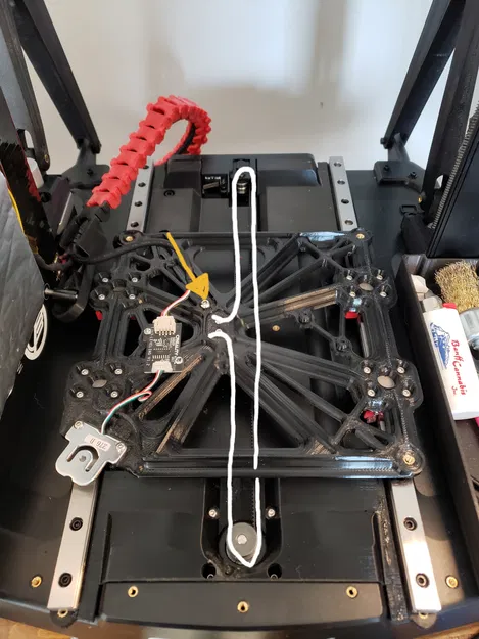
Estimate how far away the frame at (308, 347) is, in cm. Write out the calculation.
Opposite edges: (64, 396), (423, 396)
Physical span ≈ 23.0 cm
Span in pixels = 423 - 64 = 359 px
Focal length ≈ 480 px
Distance = focal length * physical span / span in pixels = 480 * 23.0 / 359 = 30.8 cm
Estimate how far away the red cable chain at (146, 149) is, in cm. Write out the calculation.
Opposite edges: (185, 98), (111, 208)
Physical span ≈ 11.3 cm
Span in pixels = sqrt((185 - 111)^2 + (208 - 98)^2) = 133 px
Distance = focal length * physical span / span in pixels = 480 * 11.3 / 133 = 40.8 cm
